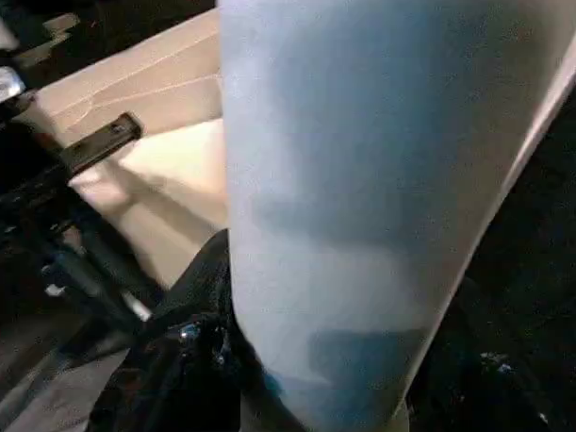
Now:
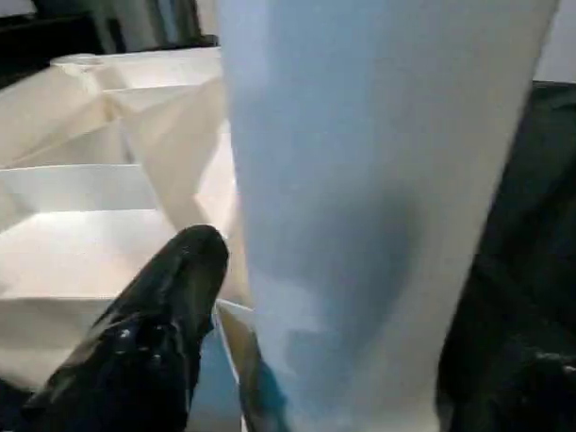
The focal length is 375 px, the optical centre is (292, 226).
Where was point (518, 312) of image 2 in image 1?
on the gripper
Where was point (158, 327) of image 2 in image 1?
on the gripper
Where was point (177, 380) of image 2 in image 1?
on the gripper
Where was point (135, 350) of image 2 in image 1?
on the gripper
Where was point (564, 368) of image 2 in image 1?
on the gripper
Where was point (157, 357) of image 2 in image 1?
on the gripper
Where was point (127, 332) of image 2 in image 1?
on the gripper
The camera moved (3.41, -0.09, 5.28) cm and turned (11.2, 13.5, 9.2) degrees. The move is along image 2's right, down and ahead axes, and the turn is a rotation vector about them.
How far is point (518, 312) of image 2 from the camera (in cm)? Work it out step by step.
Same point in image 1: it moves with the camera, so can't triangulate
Depth by eye ≈ 6.7 cm
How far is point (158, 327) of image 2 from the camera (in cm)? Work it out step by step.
Same point in image 1: it moves with the camera, so can't triangulate
Depth by eye ≈ 6.2 cm
